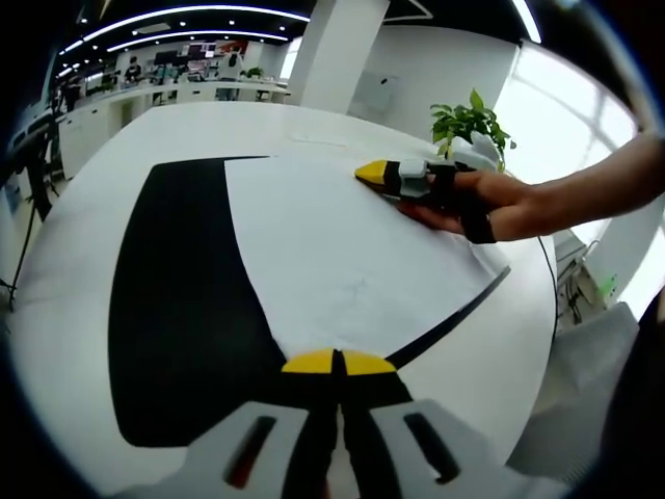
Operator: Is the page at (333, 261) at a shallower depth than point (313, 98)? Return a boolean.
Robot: True
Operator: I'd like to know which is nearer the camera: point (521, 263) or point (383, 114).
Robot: Point (521, 263).
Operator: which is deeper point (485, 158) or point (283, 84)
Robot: Point (283, 84).
